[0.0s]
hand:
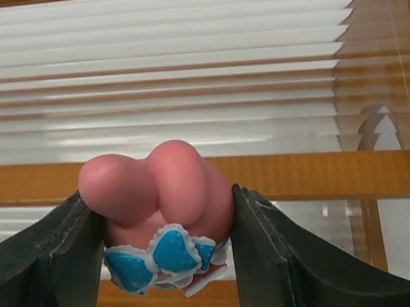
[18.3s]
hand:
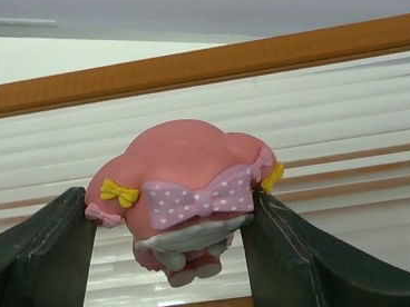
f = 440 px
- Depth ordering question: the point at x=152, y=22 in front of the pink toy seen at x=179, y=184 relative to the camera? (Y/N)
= N
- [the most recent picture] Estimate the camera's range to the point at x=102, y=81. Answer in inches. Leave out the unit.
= 8.5
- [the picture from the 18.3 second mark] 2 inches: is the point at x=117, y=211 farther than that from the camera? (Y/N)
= Y
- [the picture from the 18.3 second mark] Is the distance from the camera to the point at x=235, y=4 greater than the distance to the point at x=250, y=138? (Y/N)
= Y
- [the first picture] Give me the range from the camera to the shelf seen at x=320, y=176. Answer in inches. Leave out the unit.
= 7.5
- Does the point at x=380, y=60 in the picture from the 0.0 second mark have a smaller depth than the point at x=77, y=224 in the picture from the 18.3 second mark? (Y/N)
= N
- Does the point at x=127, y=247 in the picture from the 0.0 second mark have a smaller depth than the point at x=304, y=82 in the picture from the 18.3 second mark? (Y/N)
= Y
